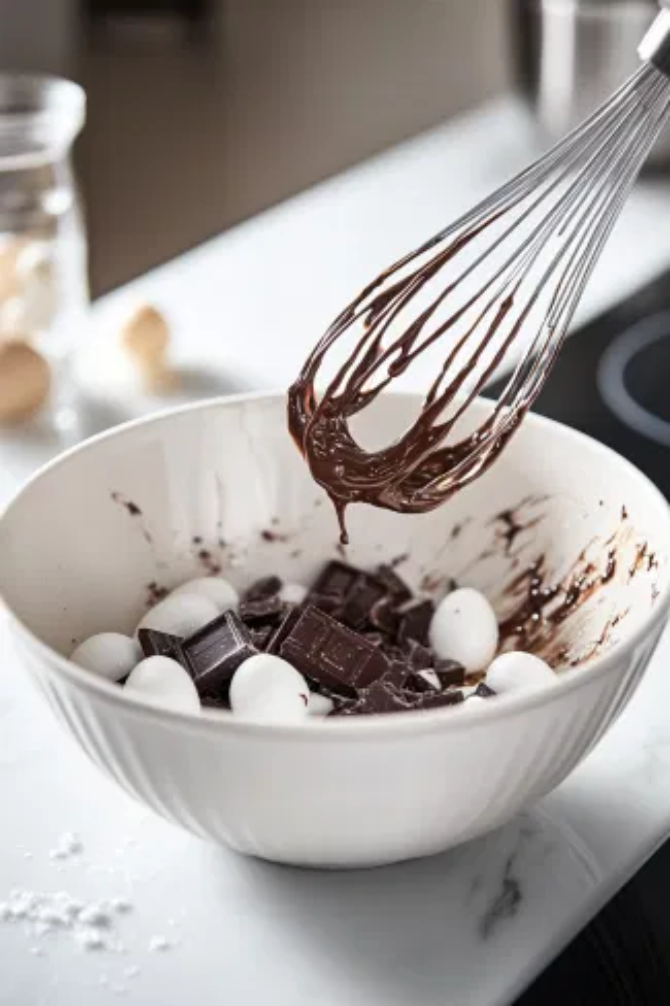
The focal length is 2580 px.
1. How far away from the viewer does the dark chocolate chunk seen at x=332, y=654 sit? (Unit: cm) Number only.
85.3
